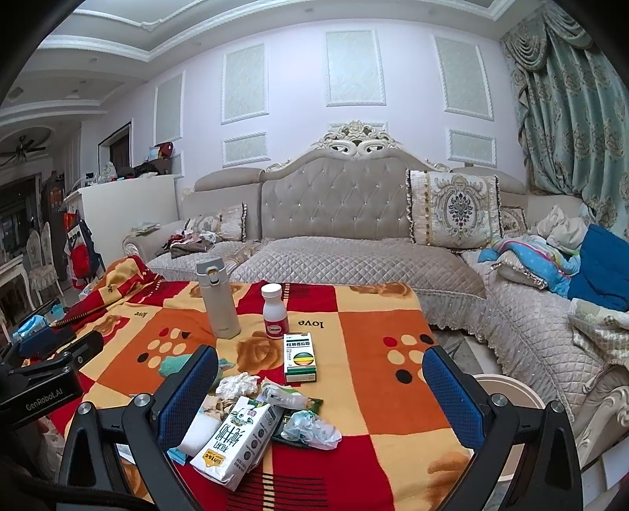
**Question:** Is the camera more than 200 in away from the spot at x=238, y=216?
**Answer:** No

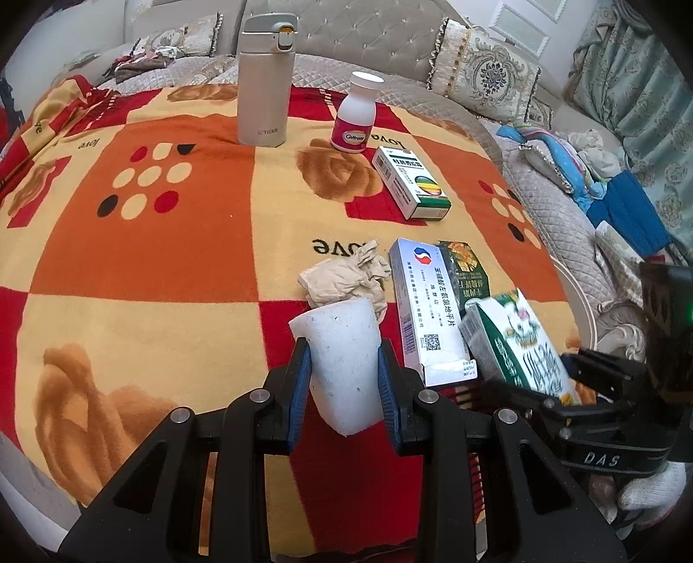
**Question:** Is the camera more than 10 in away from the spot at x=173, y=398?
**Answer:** No

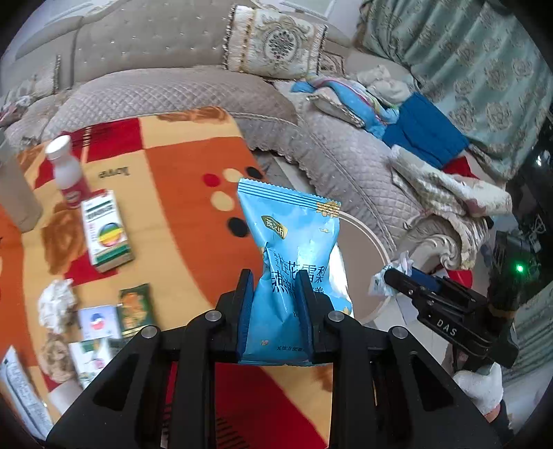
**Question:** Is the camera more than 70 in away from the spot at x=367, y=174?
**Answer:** No

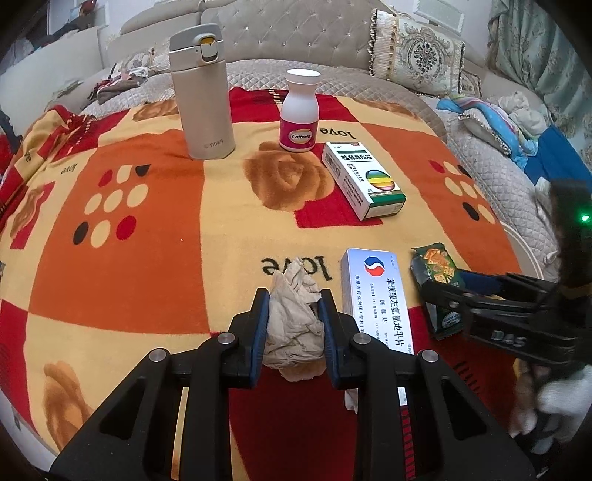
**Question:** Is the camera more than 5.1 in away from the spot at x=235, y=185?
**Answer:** Yes

